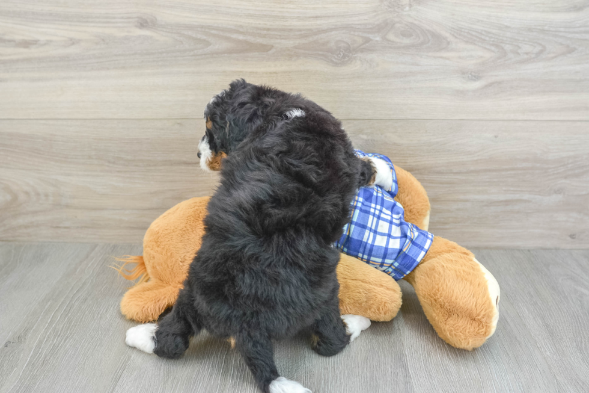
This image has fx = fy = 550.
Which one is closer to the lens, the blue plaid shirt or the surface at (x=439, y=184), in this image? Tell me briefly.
The blue plaid shirt, it seems.
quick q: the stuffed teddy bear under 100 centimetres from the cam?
Yes.
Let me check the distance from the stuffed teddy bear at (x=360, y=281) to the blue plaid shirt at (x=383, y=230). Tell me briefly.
The distance is about 7.2 centimetres.
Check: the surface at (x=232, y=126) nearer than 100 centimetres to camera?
Yes.
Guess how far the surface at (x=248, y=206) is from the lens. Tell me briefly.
It's 58.8 centimetres away.
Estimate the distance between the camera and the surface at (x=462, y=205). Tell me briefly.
Approximately 89.5 centimetres.
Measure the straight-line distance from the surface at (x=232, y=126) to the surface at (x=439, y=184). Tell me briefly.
Somewhere around 38.9 centimetres.
